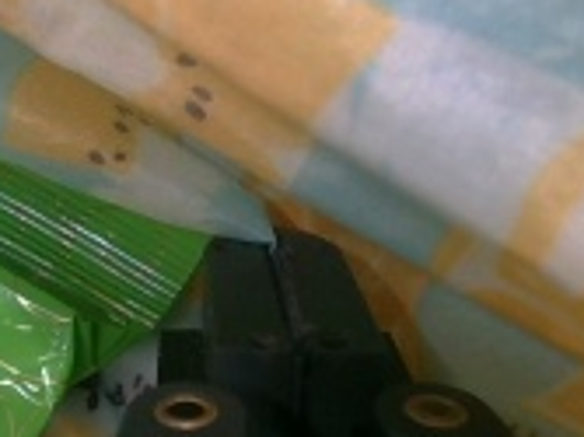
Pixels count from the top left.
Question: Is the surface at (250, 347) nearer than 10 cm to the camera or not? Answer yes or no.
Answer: Yes

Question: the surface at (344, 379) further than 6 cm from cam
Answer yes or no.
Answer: Yes

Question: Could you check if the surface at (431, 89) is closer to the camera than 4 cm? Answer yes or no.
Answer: No

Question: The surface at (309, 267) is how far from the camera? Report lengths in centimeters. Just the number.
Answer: 8.8

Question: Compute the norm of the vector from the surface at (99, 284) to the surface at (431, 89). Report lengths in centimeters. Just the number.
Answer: 4.2

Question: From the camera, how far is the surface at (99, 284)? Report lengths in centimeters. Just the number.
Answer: 8.5

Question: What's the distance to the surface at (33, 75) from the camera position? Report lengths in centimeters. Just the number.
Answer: 8.6

